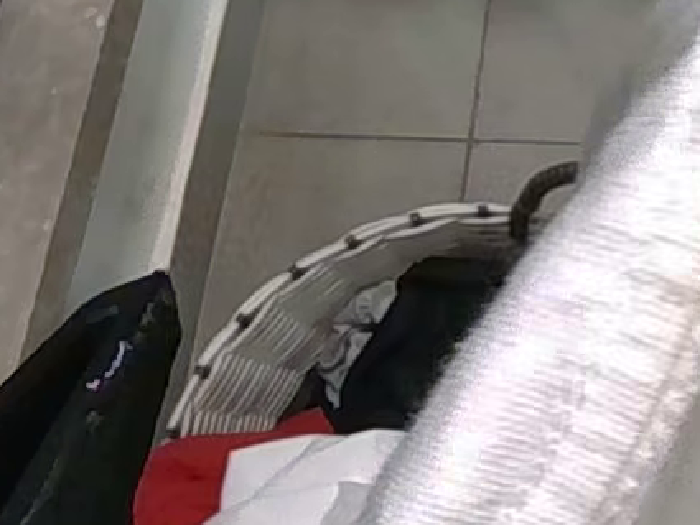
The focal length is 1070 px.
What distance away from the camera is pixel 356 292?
0.673m

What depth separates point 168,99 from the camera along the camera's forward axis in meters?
0.986

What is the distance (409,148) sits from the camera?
3.430 feet

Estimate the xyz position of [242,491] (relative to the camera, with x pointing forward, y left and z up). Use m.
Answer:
(0.535, 0.052, -0.115)

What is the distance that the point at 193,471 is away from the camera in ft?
1.855

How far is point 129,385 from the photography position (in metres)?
0.113

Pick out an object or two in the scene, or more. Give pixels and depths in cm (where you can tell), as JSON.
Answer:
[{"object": "red cloth", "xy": [177, 522], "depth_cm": 55.0}, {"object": "laundry basket", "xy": [317, 275], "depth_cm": 64.2}, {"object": "garment", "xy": [613, 325]}]

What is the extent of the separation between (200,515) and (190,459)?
0.127ft

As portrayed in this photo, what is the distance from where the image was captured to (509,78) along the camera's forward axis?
1.051 m

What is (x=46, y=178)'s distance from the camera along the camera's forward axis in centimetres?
78.7

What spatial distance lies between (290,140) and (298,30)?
0.127 m

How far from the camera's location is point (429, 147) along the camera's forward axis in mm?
1042

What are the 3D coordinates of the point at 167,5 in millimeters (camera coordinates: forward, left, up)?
(979, 154, 220)

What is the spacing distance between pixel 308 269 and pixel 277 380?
0.094 m
